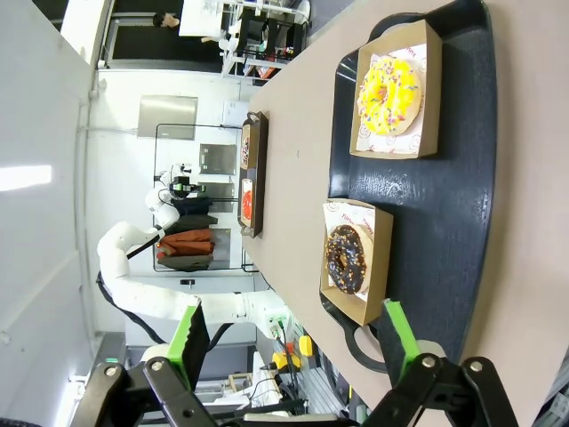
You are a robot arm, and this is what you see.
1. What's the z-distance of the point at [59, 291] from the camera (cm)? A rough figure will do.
Approx. 277 cm
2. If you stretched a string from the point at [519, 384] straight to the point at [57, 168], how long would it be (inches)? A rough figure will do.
Approx. 149 in
